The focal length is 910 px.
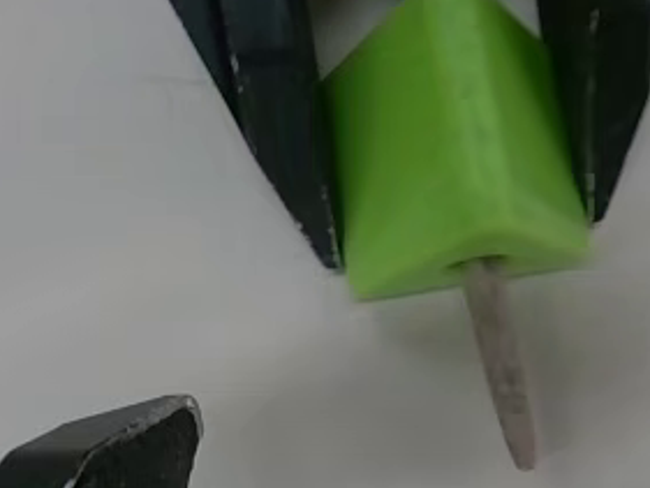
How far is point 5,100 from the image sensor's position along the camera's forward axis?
13.1 centimetres

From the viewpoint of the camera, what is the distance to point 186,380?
0.121 meters

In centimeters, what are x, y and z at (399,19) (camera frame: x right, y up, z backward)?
(0.9, 2.6, -10.8)

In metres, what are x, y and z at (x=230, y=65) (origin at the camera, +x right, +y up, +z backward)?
(-0.010, 0.020, -0.107)

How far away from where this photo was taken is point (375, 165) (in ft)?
0.367

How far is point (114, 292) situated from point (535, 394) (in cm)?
5.8

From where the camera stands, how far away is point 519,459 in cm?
11.5

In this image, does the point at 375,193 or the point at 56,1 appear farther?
the point at 56,1

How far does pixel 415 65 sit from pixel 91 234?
0.165 feet

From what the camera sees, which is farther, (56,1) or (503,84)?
(56,1)

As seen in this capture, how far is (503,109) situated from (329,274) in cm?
3.4

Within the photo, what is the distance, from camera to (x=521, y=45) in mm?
111

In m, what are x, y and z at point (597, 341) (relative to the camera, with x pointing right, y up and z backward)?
(0.036, -0.013, -0.117)

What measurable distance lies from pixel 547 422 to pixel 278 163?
0.157ft

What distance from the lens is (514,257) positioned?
108mm

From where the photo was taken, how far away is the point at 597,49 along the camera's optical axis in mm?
105

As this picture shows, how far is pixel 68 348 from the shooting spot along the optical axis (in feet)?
0.406

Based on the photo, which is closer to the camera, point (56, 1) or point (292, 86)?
point (292, 86)

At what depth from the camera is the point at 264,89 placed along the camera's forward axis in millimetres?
106

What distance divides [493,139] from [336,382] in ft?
0.130
